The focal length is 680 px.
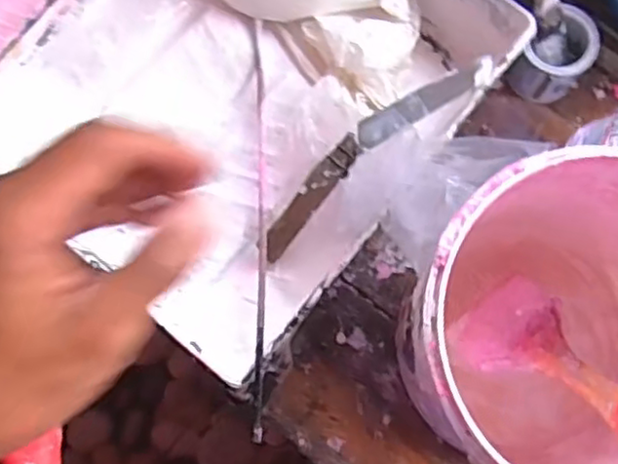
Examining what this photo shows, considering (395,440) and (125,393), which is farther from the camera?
(125,393)

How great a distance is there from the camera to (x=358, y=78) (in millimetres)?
522

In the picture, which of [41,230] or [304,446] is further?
[304,446]

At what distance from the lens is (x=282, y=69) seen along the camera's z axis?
536 millimetres

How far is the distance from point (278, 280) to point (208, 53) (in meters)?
0.19

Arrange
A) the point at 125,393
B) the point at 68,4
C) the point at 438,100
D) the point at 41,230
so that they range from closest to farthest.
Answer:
the point at 41,230 < the point at 438,100 < the point at 68,4 < the point at 125,393

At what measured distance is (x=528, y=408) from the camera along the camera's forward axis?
1.633 feet

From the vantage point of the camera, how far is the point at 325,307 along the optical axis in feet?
1.72

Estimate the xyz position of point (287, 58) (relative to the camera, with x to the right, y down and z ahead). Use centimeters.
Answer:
(-1.8, -13.9, 54.2)

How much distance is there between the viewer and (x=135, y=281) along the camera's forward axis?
22.5 cm

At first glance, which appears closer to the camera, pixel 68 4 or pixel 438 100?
pixel 438 100

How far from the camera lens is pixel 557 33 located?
0.50m

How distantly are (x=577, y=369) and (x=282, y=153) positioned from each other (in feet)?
0.82

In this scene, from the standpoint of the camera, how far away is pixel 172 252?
0.23 metres

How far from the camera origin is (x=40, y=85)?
1.700ft

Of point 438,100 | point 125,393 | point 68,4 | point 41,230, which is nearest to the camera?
point 41,230

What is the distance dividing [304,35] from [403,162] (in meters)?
0.16

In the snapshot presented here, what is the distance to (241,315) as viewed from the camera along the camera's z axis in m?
0.49

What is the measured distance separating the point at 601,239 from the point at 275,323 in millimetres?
243

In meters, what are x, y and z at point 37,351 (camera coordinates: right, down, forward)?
(-0.083, 0.037, 0.212)

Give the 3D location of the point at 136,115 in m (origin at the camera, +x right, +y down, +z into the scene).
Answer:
(-0.136, -0.092, 0.537)

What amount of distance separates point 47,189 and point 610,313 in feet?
1.45

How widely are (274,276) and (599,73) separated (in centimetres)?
31.6
